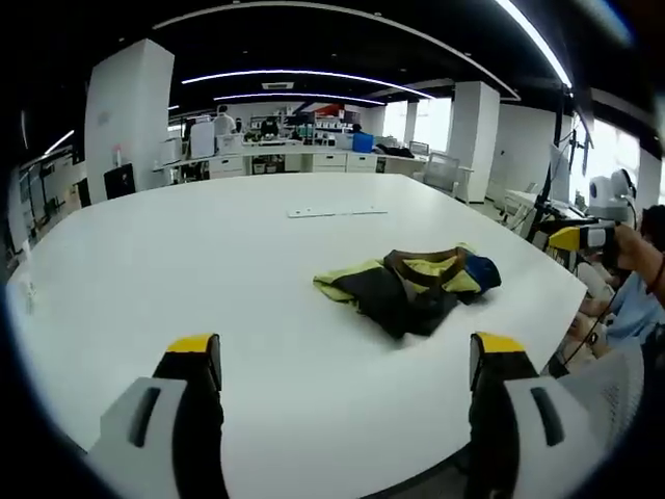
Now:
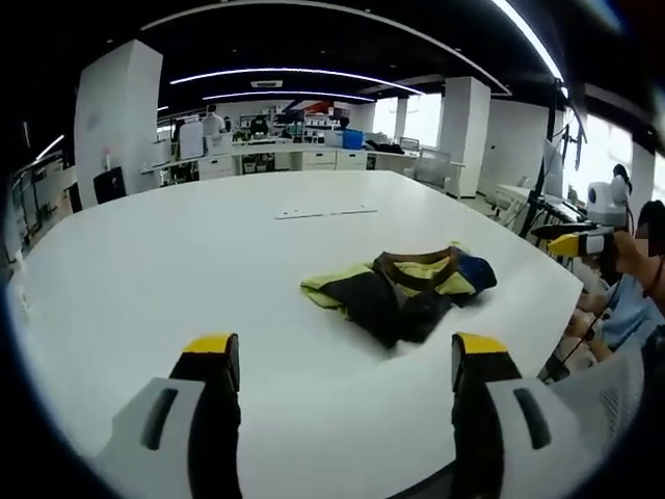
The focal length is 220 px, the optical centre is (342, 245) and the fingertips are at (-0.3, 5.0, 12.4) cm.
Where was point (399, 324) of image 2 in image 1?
[408, 319]
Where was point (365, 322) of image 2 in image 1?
[375, 316]
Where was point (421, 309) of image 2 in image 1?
[428, 304]
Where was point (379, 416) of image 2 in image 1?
[388, 406]
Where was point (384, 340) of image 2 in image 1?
[393, 332]
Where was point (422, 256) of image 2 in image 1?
[430, 254]
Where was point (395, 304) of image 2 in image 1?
[405, 299]
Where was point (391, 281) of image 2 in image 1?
[401, 277]
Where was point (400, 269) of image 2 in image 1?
[409, 266]
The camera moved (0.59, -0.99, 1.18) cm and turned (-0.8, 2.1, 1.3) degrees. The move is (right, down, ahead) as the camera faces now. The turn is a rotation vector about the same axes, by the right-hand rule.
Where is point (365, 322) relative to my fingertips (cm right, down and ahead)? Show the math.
In image 1: (375, 316)
Lens distortion: too large to triangulate
Estimated depth ≈ 26.0 cm
Right of the camera ≈ 2.8 cm
Down from the camera ≈ 9.6 cm
Offset = (right, down, depth) - fingertips = (2.8, 9.6, 26.0) - (-0.3, 5.0, 12.4) = (3.1, 4.6, 13.6) cm
Between the fingers? no
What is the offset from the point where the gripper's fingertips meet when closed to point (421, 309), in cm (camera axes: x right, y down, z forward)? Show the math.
In image 1: (428, 304)
Lens distortion: small
With the camera's turn undone = (428, 304) rotated by (0.8, -2.1, -1.3) degrees = (420, 298)
Shift in y = 298 - 309 = -11 px
Pixels from centre = 298 - 245 = 53 px
Depth = (focal length · move down - pixels from centre · move ahead) / shift = (220 · (-0.99) - 53 · 1.18) / (-11) = (-217.8 - 62.54) / (-11) = -280.34 / (-11) = 25.5 cm
Right of the camera ≈ 9.9 cm
Down from the camera ≈ 8.0 cm
Offset = (right, down, depth) - fingertips = (9.9, 8.0, 25.5) - (-0.3, 5.0, 12.4) = (10.2, 3.0, 13.1) cm
Between the fingers? no
